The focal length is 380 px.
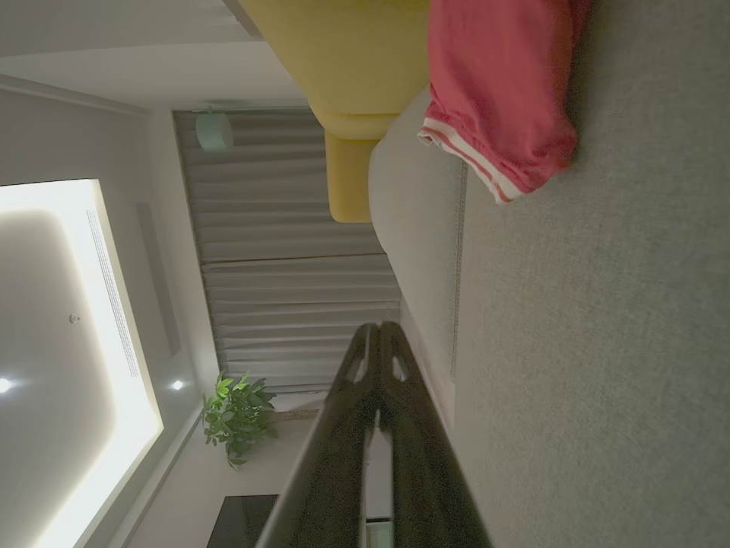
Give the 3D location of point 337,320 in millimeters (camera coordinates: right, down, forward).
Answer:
(-299, 508, 4035)

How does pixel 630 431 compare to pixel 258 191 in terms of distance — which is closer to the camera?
pixel 630 431

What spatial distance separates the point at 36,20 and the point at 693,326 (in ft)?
7.765

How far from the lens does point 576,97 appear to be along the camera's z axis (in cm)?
18.5

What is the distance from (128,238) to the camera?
316.4 cm

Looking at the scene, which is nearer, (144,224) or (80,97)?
(80,97)

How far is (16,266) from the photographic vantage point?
2.005 meters

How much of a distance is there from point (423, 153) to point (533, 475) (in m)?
0.568

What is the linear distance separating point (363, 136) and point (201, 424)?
3.334 meters

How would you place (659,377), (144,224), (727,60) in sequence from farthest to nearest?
(144,224)
(659,377)
(727,60)

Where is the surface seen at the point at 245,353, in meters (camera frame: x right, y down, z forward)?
(-1.319, 0.879, 4.113)

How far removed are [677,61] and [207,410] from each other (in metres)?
3.959

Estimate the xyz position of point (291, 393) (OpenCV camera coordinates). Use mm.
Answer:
(-840, 1374, 4223)

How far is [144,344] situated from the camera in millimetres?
3268

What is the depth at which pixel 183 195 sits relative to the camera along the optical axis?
3598 mm

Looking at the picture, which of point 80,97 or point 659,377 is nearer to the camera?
point 659,377

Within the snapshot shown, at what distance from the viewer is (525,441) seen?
23.1 cm

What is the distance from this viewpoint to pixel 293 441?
11.185 ft

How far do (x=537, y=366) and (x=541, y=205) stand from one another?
0.312 ft

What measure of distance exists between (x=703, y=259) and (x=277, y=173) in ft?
12.376

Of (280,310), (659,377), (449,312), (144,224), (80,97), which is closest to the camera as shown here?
(659,377)

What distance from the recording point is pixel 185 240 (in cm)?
371.0

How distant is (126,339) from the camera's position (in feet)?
9.597
